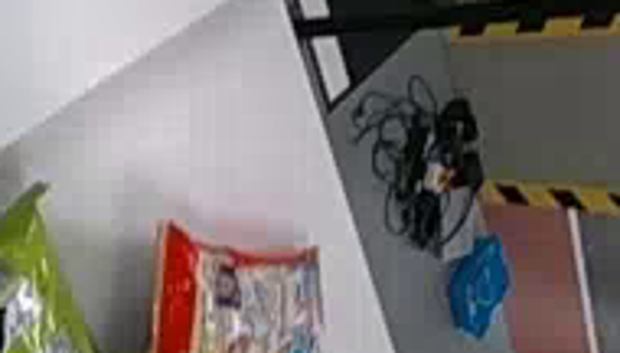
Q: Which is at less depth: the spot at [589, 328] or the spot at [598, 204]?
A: The spot at [598, 204].
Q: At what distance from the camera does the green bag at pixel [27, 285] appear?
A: About 0.34 m.
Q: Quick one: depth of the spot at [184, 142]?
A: About 0.48 m.
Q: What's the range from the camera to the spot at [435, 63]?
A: About 2.28 m.
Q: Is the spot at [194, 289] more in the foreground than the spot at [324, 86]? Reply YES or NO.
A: YES.
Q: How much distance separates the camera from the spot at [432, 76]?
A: About 2.27 m.
